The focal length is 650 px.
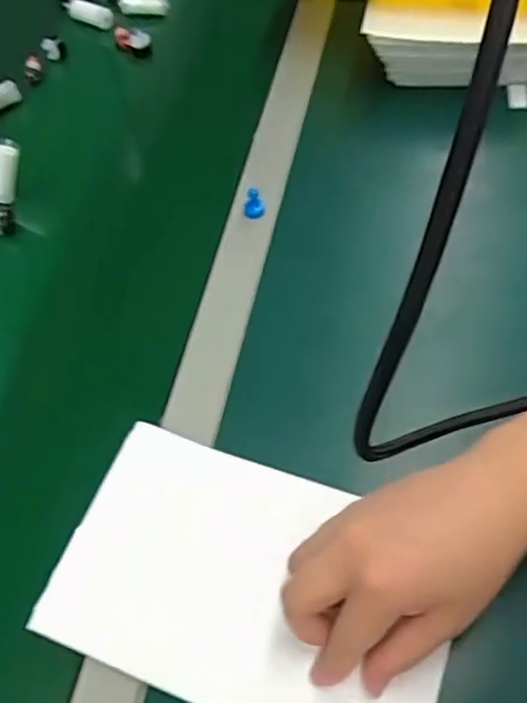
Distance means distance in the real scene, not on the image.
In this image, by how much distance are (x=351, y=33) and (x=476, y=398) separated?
2.165 feet

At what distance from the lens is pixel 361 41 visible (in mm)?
617

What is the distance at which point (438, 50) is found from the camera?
615mm

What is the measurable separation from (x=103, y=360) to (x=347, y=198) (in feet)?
1.127

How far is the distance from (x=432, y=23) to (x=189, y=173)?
439 mm

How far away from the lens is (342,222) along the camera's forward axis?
0.672 meters

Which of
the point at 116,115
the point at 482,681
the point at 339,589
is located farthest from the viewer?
the point at 116,115

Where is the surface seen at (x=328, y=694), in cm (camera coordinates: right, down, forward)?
(3.6, 19.4, 35.2)

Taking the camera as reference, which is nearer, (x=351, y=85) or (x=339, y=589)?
(x=339, y=589)

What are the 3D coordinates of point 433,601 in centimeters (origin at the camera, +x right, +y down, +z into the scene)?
(8.5, 12.4, 31.5)

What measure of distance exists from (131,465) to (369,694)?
7.95 inches

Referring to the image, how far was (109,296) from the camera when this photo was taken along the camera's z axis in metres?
0.779

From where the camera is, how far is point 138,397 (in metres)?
0.796

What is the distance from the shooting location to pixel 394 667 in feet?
1.112

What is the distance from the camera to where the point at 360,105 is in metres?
0.658

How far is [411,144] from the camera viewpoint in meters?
0.652

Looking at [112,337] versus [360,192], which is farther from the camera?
[112,337]

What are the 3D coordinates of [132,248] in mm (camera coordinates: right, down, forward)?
(-211, -163, 1047)

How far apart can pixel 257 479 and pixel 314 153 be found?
0.371 metres

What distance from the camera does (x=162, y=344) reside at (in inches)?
31.94

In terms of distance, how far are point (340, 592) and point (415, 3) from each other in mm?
556

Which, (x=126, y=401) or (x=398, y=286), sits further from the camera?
(x=126, y=401)

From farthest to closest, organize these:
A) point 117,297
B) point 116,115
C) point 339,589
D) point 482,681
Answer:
point 116,115 > point 117,297 > point 482,681 > point 339,589
